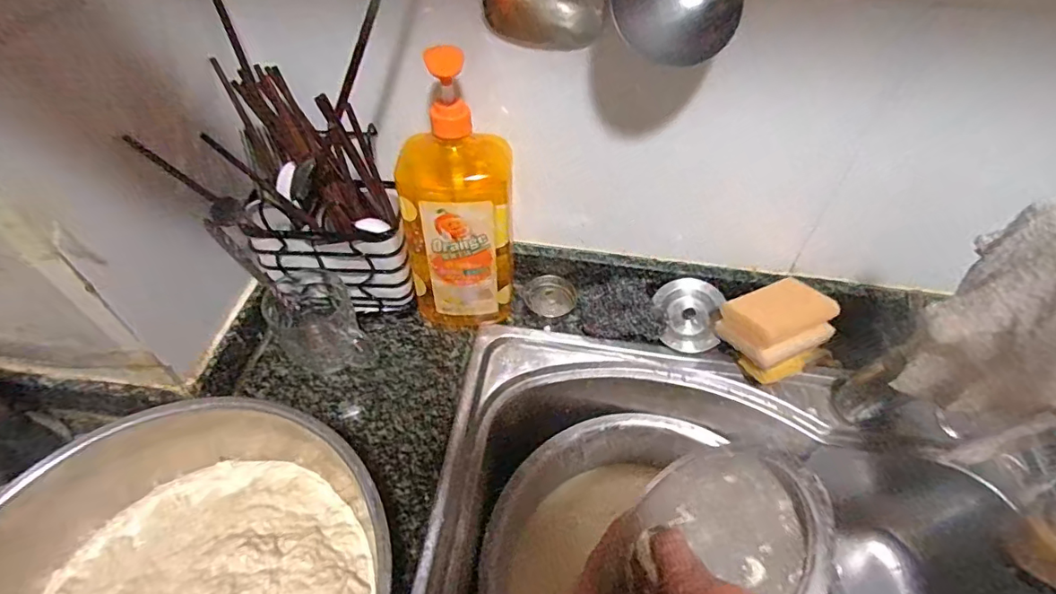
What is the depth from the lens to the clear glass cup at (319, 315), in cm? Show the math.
Opposite edges: (291, 272), (337, 372)
Physical size parallel to the image plane ≈ 11.0 cm
Size in the image = √((337 − 291)² + (372 − 272)²) = 110 px
Focal length ≈ 520 px
Distance from the camera = focal length × physical size ÷ size in the image = 520 × 11.0 ÷ 110 = 52.0 cm
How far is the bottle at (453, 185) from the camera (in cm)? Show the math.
Opposite edges: (453, 46), (453, 328)
Physical size parallel to the image plane ≈ 27.0 cm
Size in the image = 328 − 46 = 282 px
Distance from the camera = focal length × physical size ÷ size in the image = 520 × 27.0 ÷ 282 = 49.8 cm
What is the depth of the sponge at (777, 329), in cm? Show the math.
Opposite edges: (728, 343), (830, 297)
Physical size parallel to the image plane ≈ 11.2 cm
Size in the image = √((830 − 728)² + (343 − 297)²) = 112 px
Distance from the camera = focal length × physical size ÷ size in the image = 520 × 11.2 ÷ 112 = 52.0 cm
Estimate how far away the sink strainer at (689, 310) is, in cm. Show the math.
Opposite edges: (688, 277), (689, 354)
Physical size parallel to the image plane ≈ 8.3 cm
Size in the image = √((689 − 688)² + (354 − 277)²) = 77 px
Distance from the camera = focal length × physical size ÷ size in the image = 520 × 8.3 ÷ 77 = 56.1 cm
